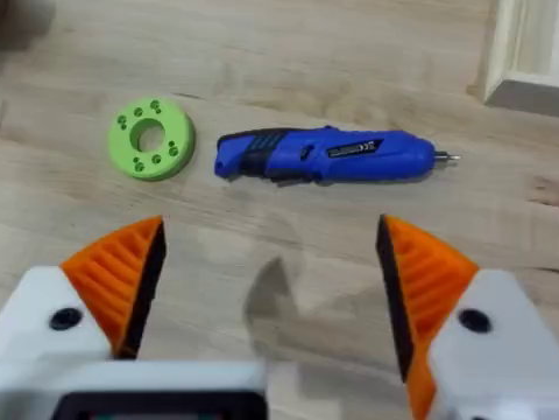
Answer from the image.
[INFO] sensor-to-flat green disc at (150, 139) distance (cm): 45.0
[INFO] range to pixel (193, 197) (cm): 43.6
[INFO] the pale wooden box at (557, 48) camera distance (cm): 38.1
[INFO] depth of the blue screwdriver at (324, 154) (cm): 38.9
[INFO] pixel (277, 242) camera distance (cm): 42.0
[INFO] pixel (70, 204) range from camera (cm): 44.7
[INFO] sensor-to-pixel (362, 180) distance (cm): 42.4
[INFO] the pale wooden box at (557, 48) distance from the blue screwdriver at (324, 154) (cm): 22.1
